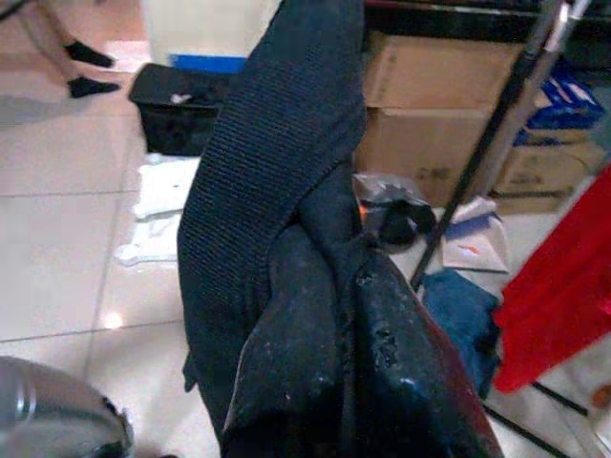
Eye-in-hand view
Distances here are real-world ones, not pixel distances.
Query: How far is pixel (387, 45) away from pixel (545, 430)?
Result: 98.9 cm
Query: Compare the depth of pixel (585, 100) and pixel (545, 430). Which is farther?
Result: pixel (585, 100)
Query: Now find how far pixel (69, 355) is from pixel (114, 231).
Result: 39.5 cm
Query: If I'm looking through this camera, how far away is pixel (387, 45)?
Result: 95.9 cm
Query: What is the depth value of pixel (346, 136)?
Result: 10.1 cm
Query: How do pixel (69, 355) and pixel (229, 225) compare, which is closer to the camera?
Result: pixel (229, 225)
